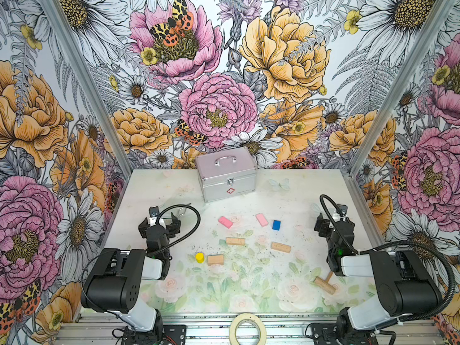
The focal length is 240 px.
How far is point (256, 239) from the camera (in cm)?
98.4
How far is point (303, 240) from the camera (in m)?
0.99
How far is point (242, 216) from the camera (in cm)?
105.4
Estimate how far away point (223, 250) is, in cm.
95.0
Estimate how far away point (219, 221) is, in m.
1.03
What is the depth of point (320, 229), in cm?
87.0
